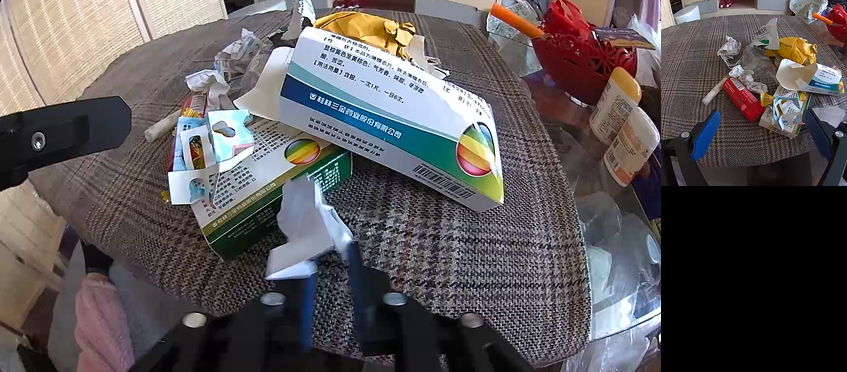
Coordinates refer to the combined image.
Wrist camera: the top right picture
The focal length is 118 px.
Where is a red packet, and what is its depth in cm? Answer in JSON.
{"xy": [741, 98], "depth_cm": 19.1}
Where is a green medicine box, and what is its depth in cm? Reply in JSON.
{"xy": [789, 129], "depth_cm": 16.9}
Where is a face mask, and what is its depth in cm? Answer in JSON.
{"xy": [729, 47], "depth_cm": 25.9}
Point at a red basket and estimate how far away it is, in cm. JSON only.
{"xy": [845, 26], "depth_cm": 33.9}
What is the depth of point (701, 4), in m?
1.10
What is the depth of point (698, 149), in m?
0.06
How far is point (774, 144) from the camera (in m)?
0.17
